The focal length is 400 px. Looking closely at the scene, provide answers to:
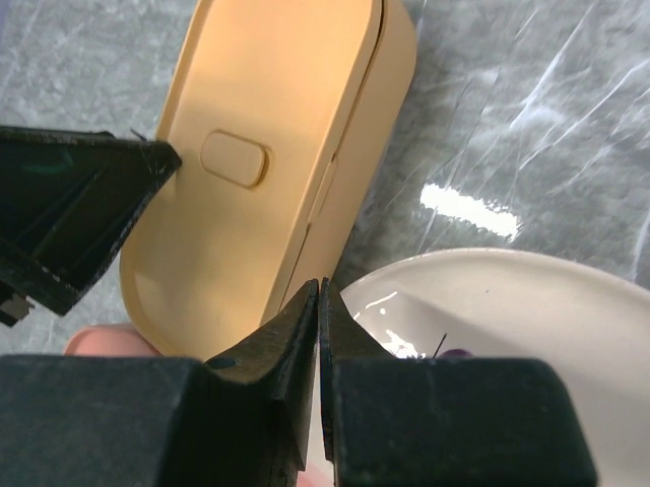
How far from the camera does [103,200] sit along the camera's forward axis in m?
0.162

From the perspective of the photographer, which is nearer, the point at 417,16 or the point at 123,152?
the point at 123,152

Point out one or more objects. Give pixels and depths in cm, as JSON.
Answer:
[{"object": "round plate", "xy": [528, 294], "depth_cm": 15.3}]

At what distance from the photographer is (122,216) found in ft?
0.555

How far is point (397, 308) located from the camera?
0.179 metres

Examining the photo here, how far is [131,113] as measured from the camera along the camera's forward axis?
298 millimetres

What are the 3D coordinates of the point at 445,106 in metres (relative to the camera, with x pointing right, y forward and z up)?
(0.051, 0.180, 0.061)

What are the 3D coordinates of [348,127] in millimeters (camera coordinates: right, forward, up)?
(6, 157, 45)

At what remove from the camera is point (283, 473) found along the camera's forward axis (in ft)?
0.246

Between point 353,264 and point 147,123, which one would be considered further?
point 147,123

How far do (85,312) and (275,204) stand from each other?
24.7 centimetres

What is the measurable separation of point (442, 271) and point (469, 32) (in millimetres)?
106

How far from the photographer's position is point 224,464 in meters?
0.042

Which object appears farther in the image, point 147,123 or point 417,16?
point 147,123

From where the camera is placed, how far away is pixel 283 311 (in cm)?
11.1

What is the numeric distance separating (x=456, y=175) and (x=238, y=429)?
6.07 inches

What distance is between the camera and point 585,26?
153 millimetres

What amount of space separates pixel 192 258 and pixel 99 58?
245mm
